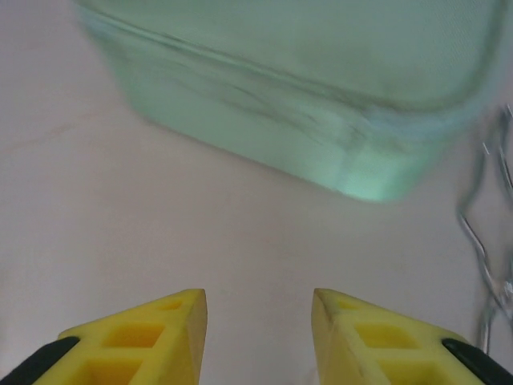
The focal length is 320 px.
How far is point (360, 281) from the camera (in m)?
0.197
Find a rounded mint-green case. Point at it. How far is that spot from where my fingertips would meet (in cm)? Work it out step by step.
Where the fingertips would meet: pixel (259, 305), depth ≈ 9.4 cm
Rounded mint-green case: pixel (321, 96), depth ≈ 15.3 cm
Forward = object depth − fingertip depth = 15.3 − 9.4 = 5.9 cm
Right of the fingertips ≈ 3.1 cm
Down from the fingertips ≈ -8.0 cm
Total distance = √(forward² + right² + down²) = √(5.9² + 3.1² + (-8.0)²) = 10.4 cm
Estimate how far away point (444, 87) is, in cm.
14.6
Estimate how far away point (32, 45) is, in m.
0.307
